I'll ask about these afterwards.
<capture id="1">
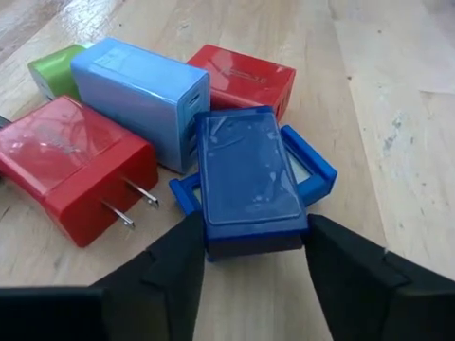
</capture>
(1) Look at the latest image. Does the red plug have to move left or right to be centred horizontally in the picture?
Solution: right
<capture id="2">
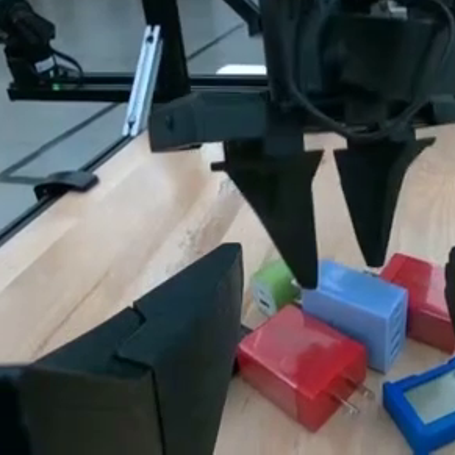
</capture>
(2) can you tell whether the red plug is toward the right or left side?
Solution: right
